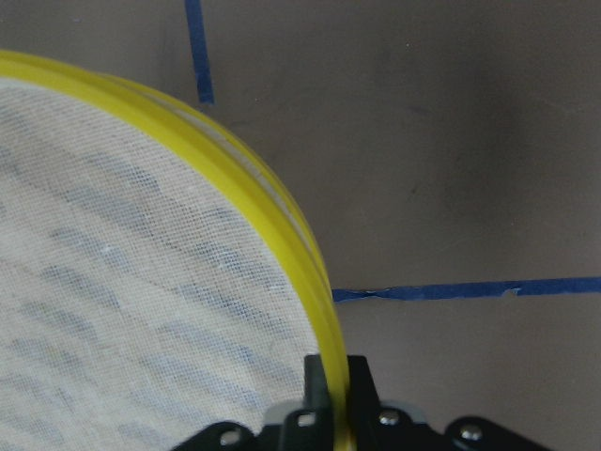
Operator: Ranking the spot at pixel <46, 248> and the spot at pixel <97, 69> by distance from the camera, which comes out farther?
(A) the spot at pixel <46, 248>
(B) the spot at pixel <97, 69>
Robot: B
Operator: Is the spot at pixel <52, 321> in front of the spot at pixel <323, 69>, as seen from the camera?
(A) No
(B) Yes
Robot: B
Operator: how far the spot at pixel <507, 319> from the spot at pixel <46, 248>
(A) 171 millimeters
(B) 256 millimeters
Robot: B
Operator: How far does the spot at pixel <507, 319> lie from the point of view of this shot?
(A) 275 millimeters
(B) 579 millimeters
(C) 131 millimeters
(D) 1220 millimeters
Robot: A
